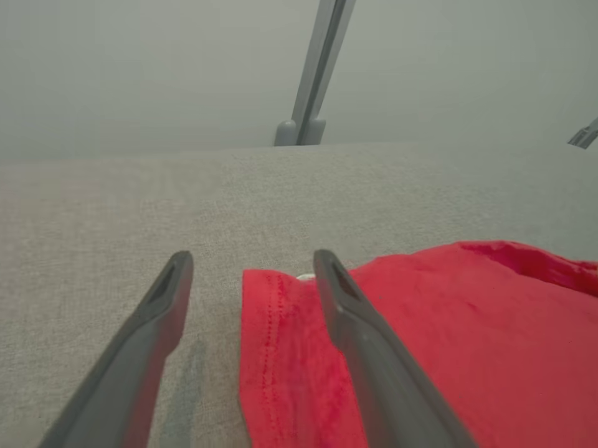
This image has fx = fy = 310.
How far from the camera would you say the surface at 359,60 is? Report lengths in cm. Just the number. 60.1
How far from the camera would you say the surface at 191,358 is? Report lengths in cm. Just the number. 14.9
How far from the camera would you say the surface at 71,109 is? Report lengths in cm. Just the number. 44.0
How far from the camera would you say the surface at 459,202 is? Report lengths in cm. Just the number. 31.4
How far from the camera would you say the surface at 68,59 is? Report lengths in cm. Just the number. 39.5
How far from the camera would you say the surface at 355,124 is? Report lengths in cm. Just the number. 71.5
